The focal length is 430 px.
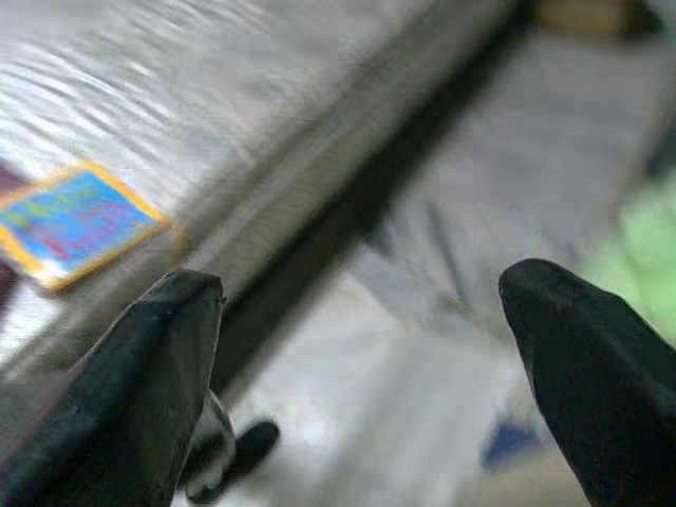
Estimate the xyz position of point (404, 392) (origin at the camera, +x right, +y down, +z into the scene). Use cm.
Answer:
(11.9, 25.9, 77.4)

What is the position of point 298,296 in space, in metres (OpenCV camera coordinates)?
(-0.079, 0.095, 0.860)

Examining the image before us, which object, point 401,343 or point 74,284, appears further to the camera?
point 401,343

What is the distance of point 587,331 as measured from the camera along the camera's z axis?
0.229 feet

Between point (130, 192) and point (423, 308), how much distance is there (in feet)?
1.813

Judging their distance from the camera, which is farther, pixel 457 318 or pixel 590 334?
pixel 457 318

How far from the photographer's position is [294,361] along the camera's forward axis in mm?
807

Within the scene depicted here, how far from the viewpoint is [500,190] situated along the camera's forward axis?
36.98 inches

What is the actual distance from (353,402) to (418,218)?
404 millimetres

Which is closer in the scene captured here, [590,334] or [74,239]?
[590,334]

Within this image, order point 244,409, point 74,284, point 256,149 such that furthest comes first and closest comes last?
point 244,409
point 256,149
point 74,284

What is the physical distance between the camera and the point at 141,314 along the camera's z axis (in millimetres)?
71

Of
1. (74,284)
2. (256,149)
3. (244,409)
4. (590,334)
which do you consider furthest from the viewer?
(244,409)

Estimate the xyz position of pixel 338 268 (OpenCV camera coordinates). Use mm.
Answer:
(1, 41, 888)

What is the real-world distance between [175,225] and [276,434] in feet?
1.088

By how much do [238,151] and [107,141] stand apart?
18.8 centimetres

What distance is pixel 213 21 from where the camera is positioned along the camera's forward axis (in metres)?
0.763

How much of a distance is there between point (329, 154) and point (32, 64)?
0.532 metres

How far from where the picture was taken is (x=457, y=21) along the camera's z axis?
84.2 cm

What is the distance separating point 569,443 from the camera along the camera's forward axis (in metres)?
0.079

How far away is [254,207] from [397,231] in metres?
0.388

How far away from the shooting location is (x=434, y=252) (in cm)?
88.2

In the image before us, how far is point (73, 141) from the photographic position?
604 mm
